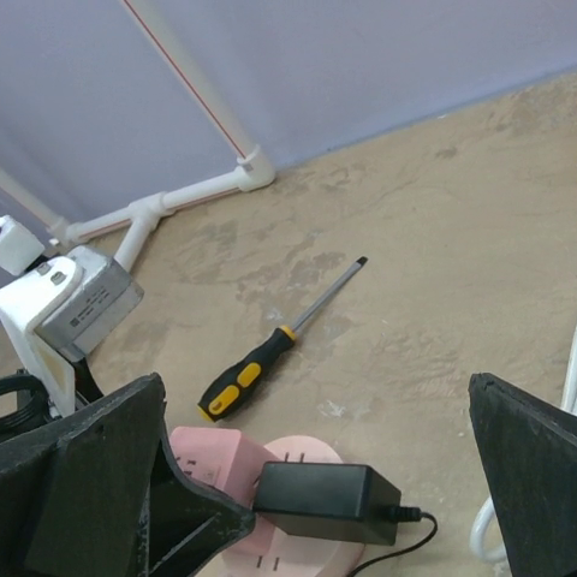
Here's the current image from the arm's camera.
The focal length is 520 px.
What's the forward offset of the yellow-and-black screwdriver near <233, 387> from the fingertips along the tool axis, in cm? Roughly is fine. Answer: 16 cm
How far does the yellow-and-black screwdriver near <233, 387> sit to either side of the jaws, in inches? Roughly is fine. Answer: 3 in to the left
